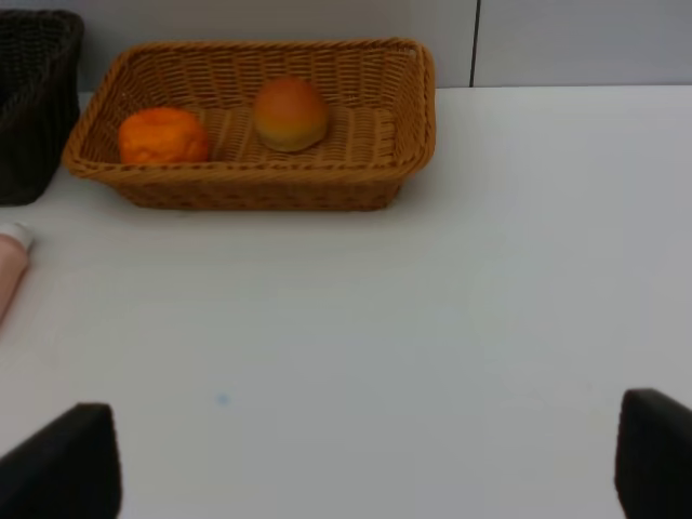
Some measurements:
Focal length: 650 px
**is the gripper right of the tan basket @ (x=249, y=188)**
yes

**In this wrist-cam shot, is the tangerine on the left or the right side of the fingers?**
left

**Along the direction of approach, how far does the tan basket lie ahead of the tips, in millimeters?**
397 millimeters

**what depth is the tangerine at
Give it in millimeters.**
516 millimeters

